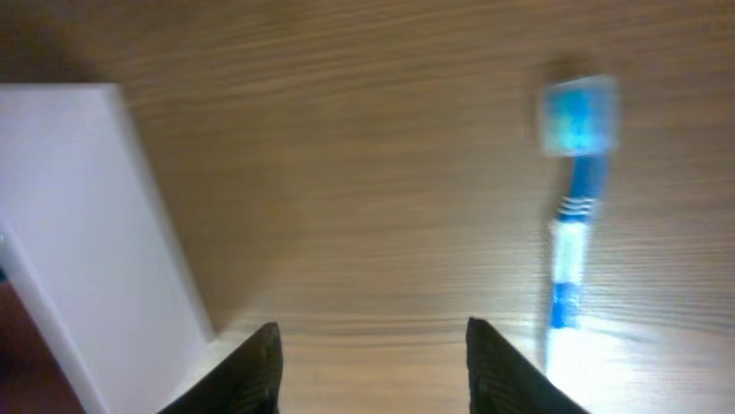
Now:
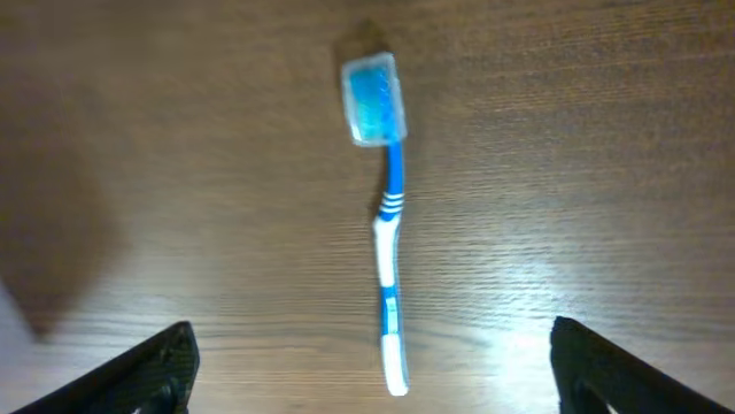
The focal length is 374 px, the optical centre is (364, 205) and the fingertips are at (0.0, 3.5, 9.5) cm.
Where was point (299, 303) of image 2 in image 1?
[467, 300]
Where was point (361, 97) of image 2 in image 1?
[564, 113]
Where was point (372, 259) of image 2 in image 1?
[545, 259]
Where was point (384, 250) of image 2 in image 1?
[563, 250]
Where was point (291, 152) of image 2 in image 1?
[478, 162]
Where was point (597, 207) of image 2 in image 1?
out of view
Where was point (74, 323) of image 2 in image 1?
[247, 322]
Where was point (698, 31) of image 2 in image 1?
out of view
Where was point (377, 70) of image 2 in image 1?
[589, 90]
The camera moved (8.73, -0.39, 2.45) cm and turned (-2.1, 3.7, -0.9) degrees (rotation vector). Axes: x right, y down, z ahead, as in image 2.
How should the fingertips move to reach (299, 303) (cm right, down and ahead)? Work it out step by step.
Same point in image 1: (467, 300)
Lens distortion: small
With the camera's turn undone = (467, 300) rotated by (2.1, -3.7, 0.9) degrees = (439, 286)
Shift in x = 439 - 299 = 140 px
Pixels from centre = 439 - 364 = 75 px
Depth = (focal length × move right - pixels from centre × move ahead) / shift = (374 × 8.73 - 75 × 2.45) / 140 = (3265.02 - 183.75) / 140 = 3081.27 / 140 = 22.0 cm
Right of the camera = (x - centre x) × depth / focal length = (299 - 364) × 22.0 / 374 = -3.8 cm
Down from the camera = (y - centre y) × depth / focal length = (303 - 205) × 22.0 / 374 = 5.8 cm
From the fingertips = (right, down, depth) - fingertips = (-3.8, 5.8, 22.0) - (0.0, 3.5, 9.5) = (-3.8, 2.3, 12.5) cm
Between the fingers? no
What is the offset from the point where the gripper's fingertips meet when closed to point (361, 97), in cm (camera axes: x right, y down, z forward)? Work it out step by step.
Same point in image 1: (564, 113)
Lens distortion: small
With the camera's turn undone = (564, 113) rotated by (2.1, -3.7, 0.9) degrees = (537, 104)
Shift in x = 537 - 361 = 176 px
Pixels from centre = 537 - 364 = 173 px
Depth = (focal length × move right - pixels from centre × move ahead) / shift = (374 × 8.73 - 173 × 2.45) / 176 = (3265.02 - 423.85) / 176 = 2841.17 / 176 = 16.1 cm
Right of the camera = (x - centre x) × depth / focal length = (361 - 364) × 16.1 / 374 = -0.1 cm
Down from the camera = (y - centre y) × depth / focal length = (97 - 205) × 16.1 / 374 = -4.6 cm
From the fingertips = (right, down, depth) - fingertips = (-0.1, -4.6, 16.1) - (0.0, 3.5, 9.5) = (-0.1, -8.1, 6.6) cm
Between the fingers? no
